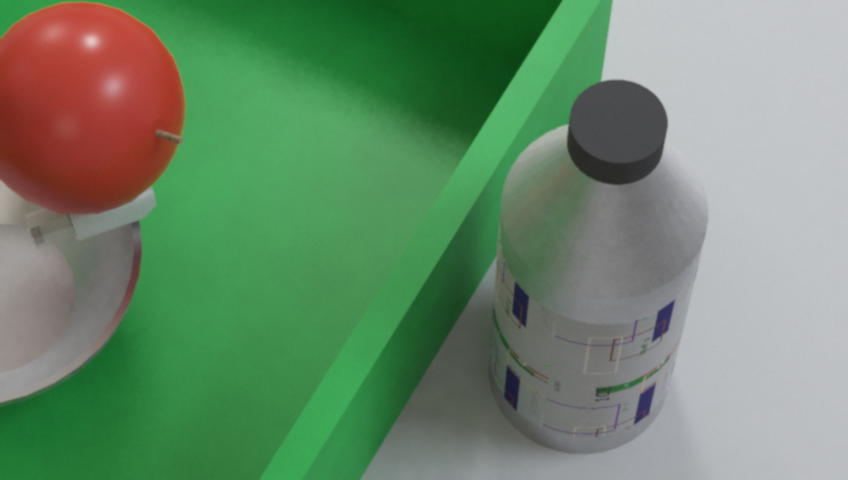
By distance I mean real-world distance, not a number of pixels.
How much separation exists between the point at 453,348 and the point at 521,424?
1.68 inches

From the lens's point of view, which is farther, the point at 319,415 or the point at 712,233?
the point at 712,233

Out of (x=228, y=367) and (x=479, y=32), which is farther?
(x=479, y=32)

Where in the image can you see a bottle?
(594, 273)

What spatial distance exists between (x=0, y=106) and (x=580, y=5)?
0.215 meters

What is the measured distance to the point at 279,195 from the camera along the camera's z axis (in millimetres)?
885

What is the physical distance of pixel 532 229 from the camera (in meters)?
0.732

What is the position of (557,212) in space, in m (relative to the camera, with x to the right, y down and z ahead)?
(0.042, -0.009, 0.723)

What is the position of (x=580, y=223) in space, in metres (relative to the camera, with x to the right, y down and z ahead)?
(0.049, -0.005, 0.719)

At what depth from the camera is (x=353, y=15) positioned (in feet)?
3.037

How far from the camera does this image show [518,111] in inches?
32.27

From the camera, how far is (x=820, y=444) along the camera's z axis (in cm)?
84.0

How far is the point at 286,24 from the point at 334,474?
0.215 meters

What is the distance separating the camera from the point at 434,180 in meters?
0.889

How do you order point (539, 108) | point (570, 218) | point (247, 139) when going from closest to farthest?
point (570, 218), point (539, 108), point (247, 139)

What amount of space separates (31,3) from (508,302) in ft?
0.881

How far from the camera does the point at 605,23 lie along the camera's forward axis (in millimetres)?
870

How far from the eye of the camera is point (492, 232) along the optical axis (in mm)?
851
